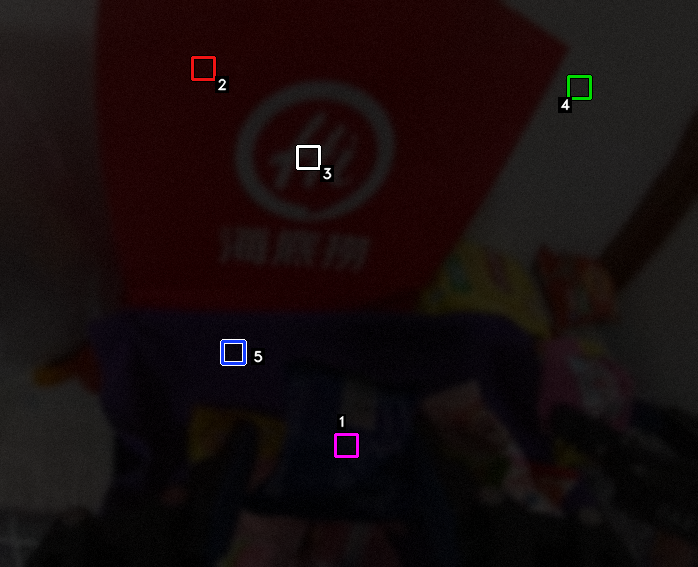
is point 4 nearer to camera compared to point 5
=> No.
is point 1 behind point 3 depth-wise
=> No.
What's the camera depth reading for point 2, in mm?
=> In camera coordinates, point 2 has a depth of 127 mm.
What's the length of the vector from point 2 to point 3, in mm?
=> In the real scene, point 2 and point 3 are separated by 73 mm, point to point.
